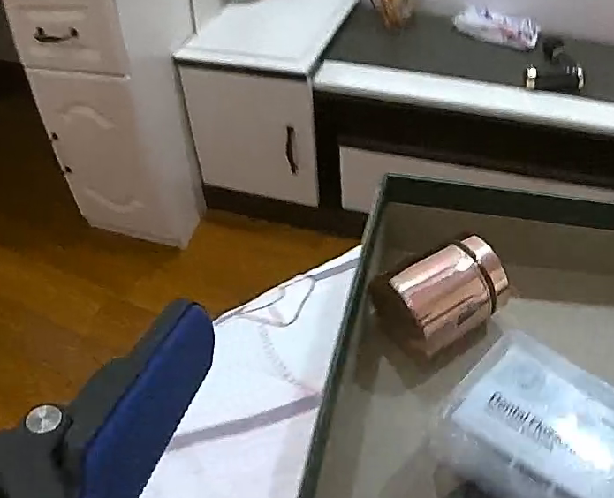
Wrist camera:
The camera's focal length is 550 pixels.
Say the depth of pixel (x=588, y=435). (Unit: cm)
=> 17.9 cm
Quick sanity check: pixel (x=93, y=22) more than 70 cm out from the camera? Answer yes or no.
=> Yes
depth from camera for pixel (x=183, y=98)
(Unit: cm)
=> 113.7 cm
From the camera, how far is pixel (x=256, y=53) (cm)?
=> 103.4 cm
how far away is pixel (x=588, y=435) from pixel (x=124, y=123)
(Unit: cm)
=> 102.3 cm
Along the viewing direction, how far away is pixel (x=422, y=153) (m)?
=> 1.034 m
